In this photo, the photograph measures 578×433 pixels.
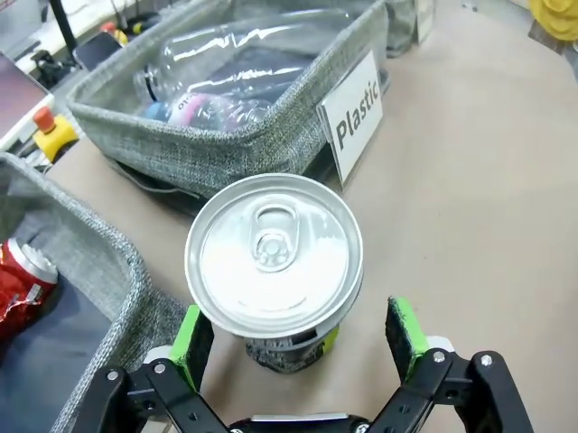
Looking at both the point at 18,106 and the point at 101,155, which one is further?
the point at 18,106

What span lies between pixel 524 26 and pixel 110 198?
2229mm

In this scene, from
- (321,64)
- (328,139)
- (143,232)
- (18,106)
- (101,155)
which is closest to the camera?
(321,64)

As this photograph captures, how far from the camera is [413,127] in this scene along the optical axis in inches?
12.36

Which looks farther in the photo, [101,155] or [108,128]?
[101,155]

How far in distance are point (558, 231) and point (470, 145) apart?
0.128 m

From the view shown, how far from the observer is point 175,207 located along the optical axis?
10.31 inches

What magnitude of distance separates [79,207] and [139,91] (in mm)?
201

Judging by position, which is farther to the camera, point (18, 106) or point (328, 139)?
point (18, 106)

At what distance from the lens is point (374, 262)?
232 millimetres

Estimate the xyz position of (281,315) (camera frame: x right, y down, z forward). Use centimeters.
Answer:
(-0.2, 2.5, 8.8)

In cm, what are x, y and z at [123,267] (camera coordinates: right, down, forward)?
(-9.2, 2.4, 16.5)

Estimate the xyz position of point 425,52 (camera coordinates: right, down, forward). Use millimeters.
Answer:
(202, -254, 411)

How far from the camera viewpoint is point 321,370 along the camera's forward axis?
7.57 inches

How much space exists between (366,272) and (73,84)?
0.836 metres

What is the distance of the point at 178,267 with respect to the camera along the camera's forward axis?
0.234 meters

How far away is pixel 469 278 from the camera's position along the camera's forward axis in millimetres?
222

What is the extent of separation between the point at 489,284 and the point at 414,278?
0.064m

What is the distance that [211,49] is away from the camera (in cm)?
28.5

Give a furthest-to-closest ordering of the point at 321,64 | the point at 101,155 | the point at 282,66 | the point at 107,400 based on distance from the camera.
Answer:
the point at 282,66 → the point at 101,155 → the point at 321,64 → the point at 107,400

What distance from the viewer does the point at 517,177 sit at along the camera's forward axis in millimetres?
277

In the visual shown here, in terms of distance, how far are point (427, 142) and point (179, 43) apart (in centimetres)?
26.3

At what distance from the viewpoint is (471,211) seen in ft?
0.836
